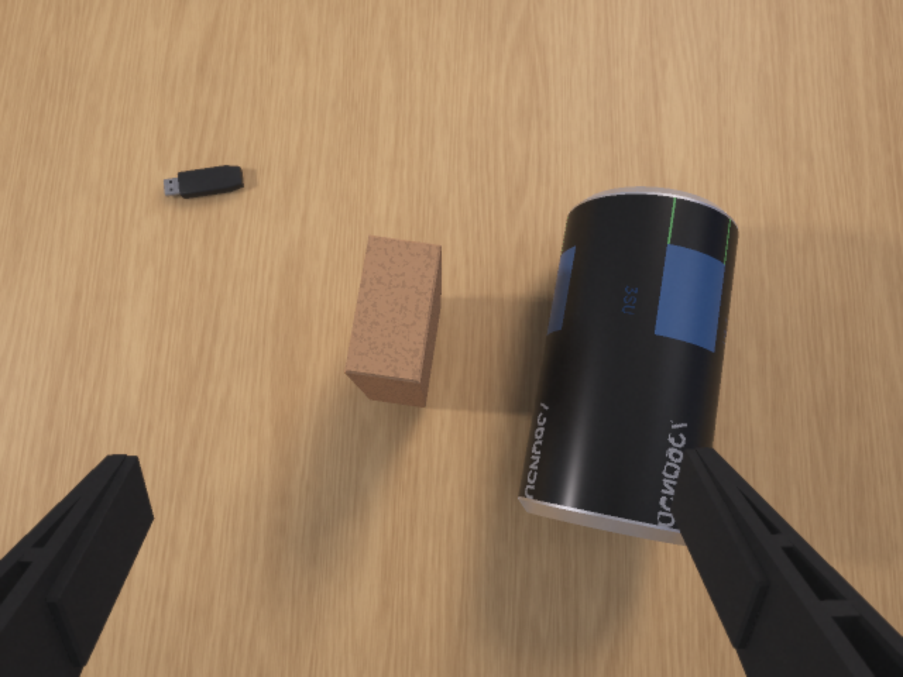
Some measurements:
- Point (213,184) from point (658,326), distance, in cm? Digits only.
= 20.1
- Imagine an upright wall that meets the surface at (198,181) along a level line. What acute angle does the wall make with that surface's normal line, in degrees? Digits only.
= 0
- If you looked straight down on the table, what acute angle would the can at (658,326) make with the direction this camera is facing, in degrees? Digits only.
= 7
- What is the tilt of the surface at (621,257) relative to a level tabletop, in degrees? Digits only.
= 29
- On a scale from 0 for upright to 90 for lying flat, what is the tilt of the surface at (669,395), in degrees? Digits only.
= 79
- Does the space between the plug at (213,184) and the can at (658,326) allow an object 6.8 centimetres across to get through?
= yes
